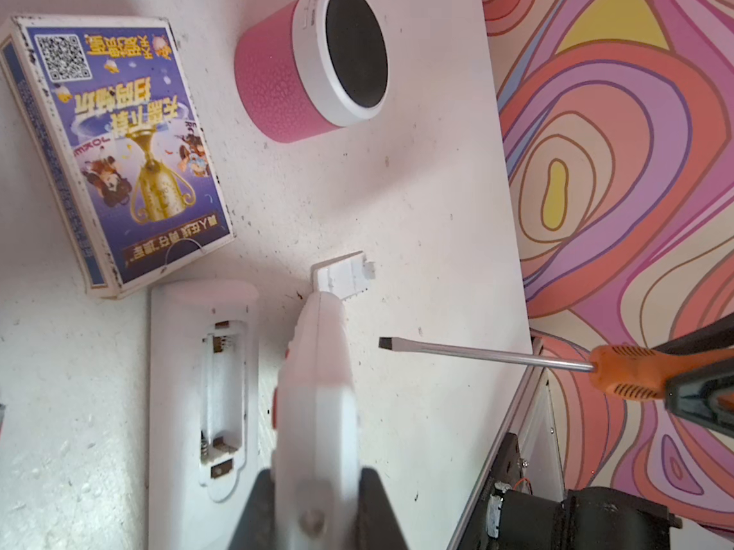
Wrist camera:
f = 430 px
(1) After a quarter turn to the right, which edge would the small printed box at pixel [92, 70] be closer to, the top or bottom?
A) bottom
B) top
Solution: B
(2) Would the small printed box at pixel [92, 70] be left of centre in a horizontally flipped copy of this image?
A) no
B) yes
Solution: A
